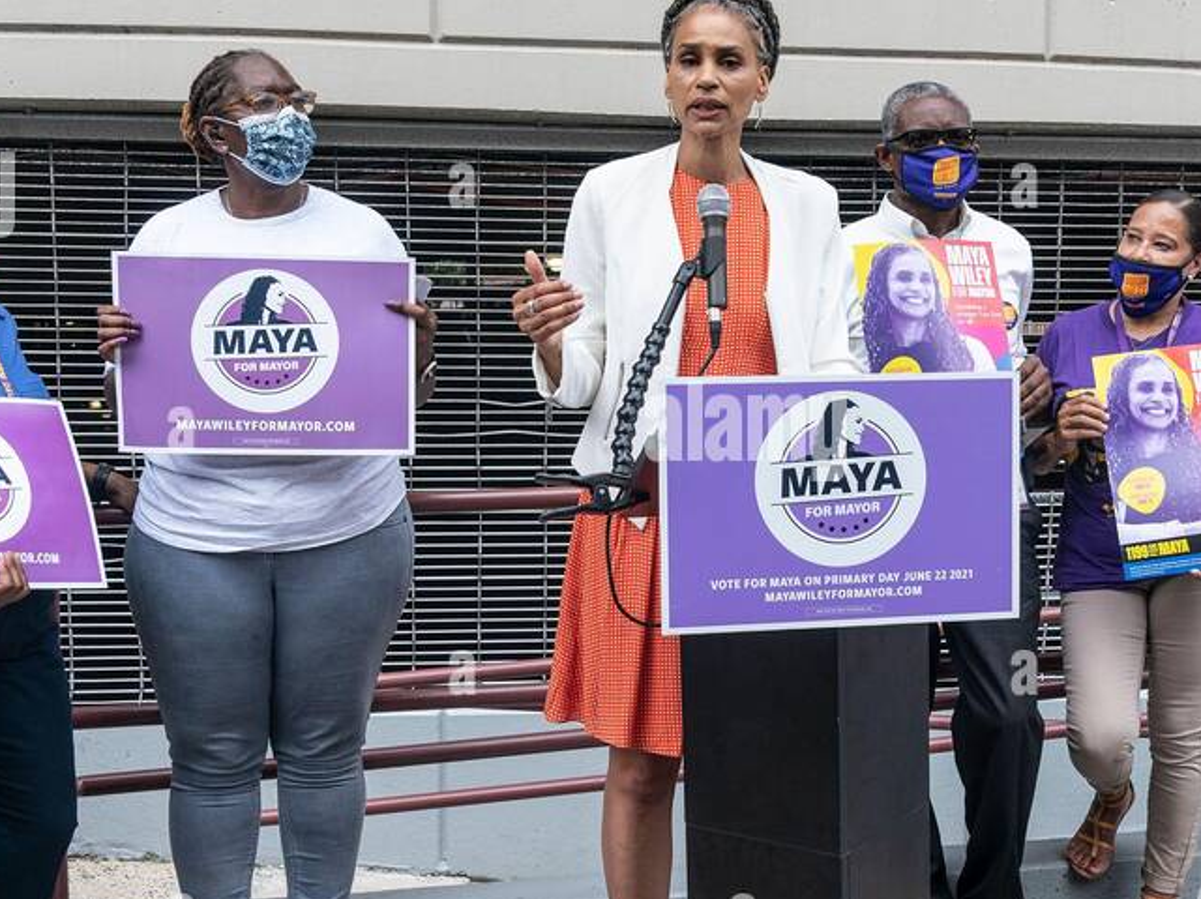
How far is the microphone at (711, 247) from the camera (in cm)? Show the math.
Edge pixels: (713, 183), (713, 311)
Physical size across the view ≈ 24.1 cm
Size in the image = 311 − 183 = 128 px
Focal length ≈ 1600 px
Distance = focal length × physical size / size in the image = 1600 × 24.1 / 128 = 301.2 cm
